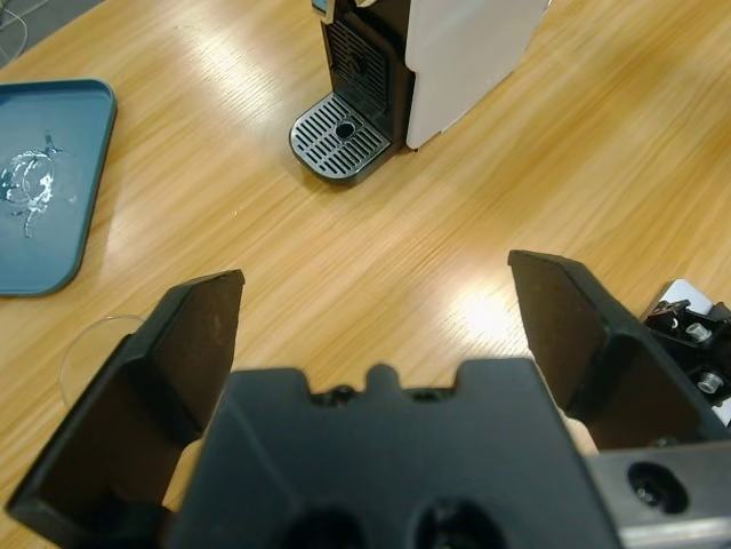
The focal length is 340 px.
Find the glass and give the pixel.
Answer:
(86, 344)

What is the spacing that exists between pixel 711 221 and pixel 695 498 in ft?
1.46

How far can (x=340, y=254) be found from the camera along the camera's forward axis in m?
0.33

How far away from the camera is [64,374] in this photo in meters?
0.29

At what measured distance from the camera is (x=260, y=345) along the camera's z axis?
0.996ft

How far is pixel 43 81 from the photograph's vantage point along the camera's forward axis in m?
0.35

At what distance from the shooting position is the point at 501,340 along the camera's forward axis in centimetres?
31.1

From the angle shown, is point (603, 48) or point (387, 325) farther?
point (603, 48)

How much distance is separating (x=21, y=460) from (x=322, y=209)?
13.39 inches

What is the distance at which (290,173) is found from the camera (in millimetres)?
347

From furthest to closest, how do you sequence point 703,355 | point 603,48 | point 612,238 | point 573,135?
point 603,48 > point 573,135 > point 612,238 > point 703,355

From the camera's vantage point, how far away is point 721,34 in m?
0.42

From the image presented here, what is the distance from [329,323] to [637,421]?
0.847 feet

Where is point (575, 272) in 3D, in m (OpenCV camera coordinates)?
(0.054, -0.006, 0.090)

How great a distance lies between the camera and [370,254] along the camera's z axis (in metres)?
0.33

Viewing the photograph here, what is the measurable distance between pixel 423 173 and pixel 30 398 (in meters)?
0.42

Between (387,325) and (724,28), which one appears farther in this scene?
(724,28)

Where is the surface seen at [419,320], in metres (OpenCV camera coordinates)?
(0.043, 0.022, 0.313)
